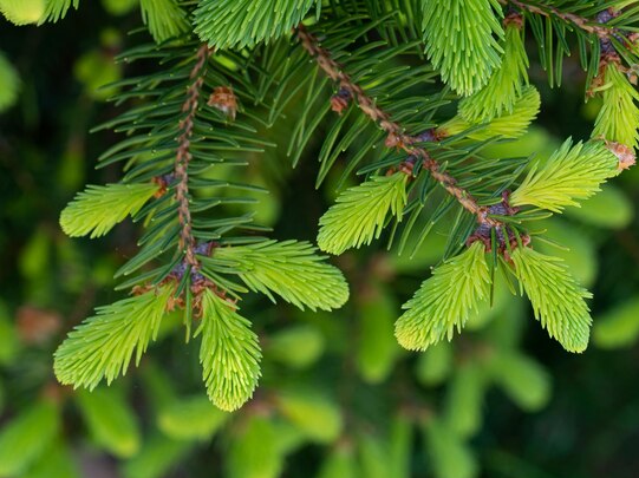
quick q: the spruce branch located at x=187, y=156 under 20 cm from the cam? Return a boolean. False
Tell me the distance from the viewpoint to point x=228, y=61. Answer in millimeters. About 352 mm
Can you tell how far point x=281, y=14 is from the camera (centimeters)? About 29.7 cm
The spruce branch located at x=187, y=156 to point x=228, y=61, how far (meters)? About 0.036 m
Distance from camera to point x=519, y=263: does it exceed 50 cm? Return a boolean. False
